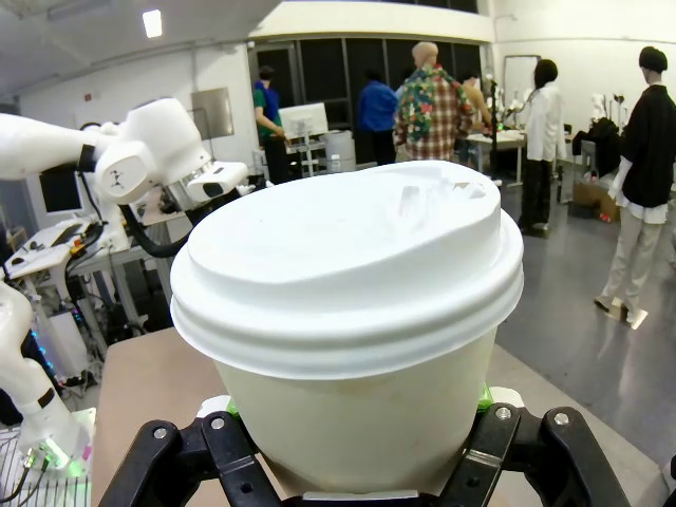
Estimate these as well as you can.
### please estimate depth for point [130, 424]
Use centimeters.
62.3 cm

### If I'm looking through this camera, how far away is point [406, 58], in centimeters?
638.3 cm

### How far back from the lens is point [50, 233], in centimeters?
227.5 cm

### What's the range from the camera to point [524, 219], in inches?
137.4 in

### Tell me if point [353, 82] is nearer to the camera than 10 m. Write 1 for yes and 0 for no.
1

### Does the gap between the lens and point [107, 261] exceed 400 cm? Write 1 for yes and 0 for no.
0

